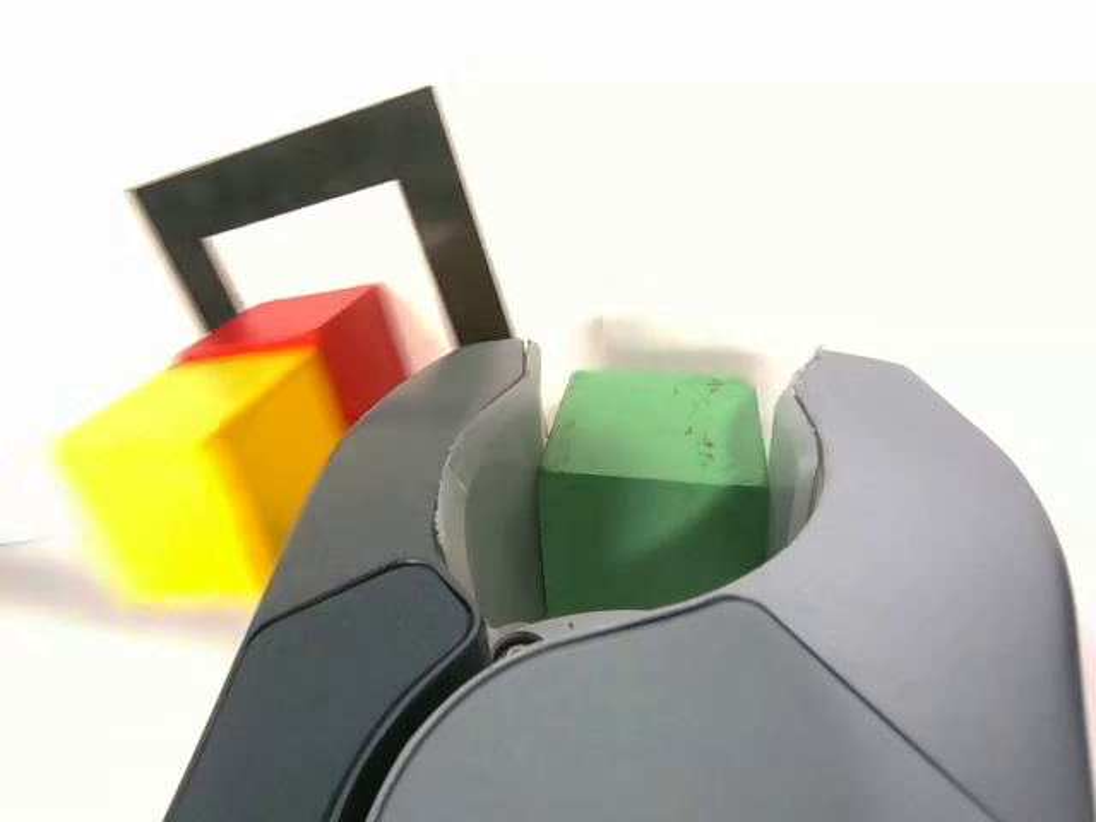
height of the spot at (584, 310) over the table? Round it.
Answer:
Approx. 0 cm.
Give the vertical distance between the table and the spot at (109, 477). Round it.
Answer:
Approx. 8 cm.
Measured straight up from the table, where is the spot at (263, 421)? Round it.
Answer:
Approx. 6 cm.
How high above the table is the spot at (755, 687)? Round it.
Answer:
Approx. 13 cm.
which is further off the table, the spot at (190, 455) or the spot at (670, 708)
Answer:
The spot at (670, 708).
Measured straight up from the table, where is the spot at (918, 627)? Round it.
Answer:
Approx. 12 cm.
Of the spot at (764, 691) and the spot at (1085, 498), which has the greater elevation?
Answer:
The spot at (764, 691).
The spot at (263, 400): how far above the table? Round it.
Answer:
Approx. 6 cm.
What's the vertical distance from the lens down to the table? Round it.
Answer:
Approx. 17 cm.
